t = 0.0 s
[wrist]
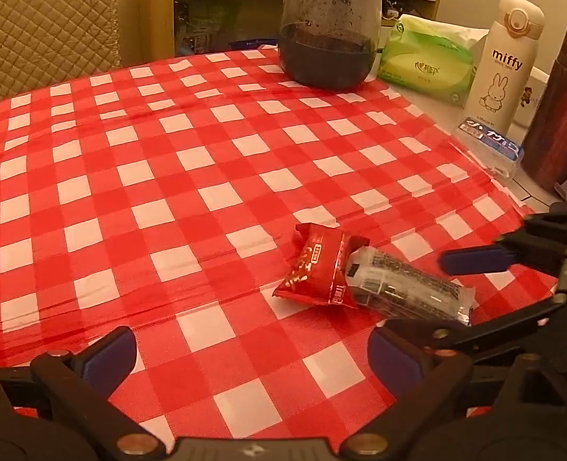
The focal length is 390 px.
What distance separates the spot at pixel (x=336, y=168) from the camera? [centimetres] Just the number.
35.1
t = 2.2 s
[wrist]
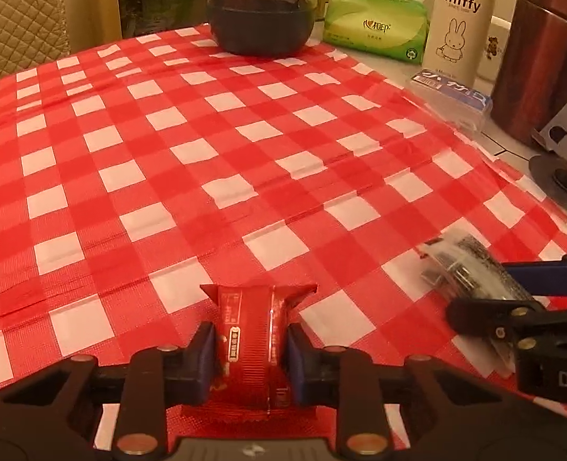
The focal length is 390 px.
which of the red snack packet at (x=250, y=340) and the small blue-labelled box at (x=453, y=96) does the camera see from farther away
small blue-labelled box
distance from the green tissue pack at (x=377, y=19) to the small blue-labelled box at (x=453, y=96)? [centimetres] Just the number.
18.8
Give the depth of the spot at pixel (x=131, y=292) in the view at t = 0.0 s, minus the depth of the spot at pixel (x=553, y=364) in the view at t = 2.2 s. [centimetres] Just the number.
12.9
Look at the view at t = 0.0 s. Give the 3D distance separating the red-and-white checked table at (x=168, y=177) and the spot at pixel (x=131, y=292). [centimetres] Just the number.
11.8
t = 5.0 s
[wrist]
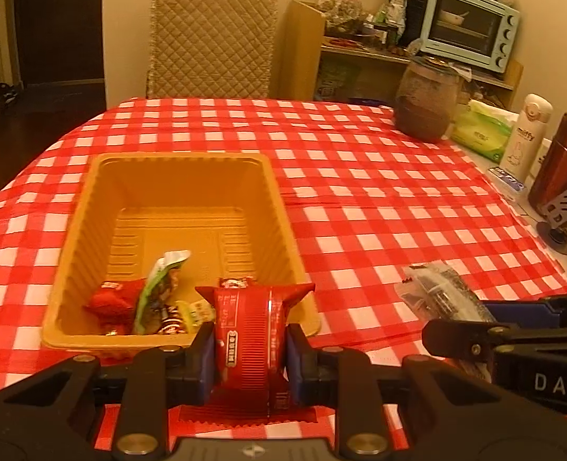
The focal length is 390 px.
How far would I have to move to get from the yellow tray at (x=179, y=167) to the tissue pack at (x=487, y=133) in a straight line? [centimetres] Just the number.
67.6
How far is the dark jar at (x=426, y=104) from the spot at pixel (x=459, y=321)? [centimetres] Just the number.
65.7
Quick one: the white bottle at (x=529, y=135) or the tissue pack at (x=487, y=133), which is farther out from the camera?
tissue pack
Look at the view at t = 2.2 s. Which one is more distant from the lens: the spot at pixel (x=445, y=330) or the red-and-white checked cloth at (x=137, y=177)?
red-and-white checked cloth at (x=137, y=177)
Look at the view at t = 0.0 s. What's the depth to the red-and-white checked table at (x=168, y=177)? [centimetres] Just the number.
31.4
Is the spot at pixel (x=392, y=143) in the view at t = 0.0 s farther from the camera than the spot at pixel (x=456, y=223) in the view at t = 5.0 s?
no
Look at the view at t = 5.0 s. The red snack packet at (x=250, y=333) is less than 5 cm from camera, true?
no
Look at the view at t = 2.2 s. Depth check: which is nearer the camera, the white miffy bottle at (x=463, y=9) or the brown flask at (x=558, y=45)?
brown flask
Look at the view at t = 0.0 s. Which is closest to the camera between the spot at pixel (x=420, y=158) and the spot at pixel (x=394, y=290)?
spot at pixel (x=394, y=290)
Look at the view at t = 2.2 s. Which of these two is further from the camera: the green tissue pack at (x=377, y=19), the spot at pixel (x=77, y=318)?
green tissue pack at (x=377, y=19)
